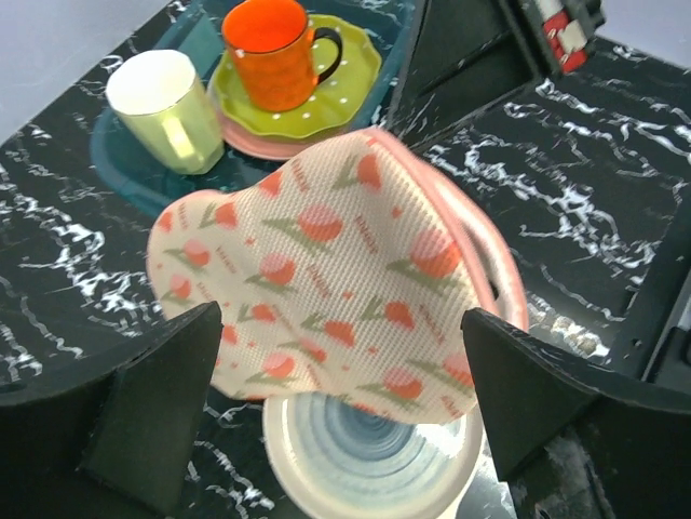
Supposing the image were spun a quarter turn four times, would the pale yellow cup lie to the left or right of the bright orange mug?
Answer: left
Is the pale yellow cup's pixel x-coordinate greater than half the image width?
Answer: no
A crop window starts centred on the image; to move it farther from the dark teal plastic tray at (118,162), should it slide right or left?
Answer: right
